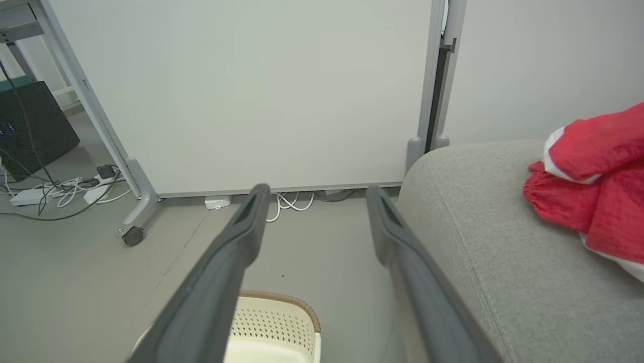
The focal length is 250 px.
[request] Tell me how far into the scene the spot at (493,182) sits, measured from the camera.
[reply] 13.5 inches
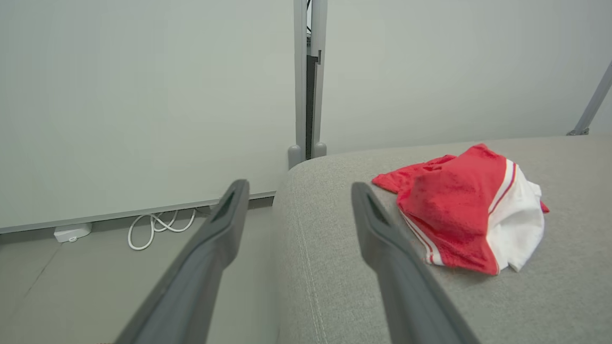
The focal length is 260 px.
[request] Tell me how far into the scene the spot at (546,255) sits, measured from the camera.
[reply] 11.1 inches
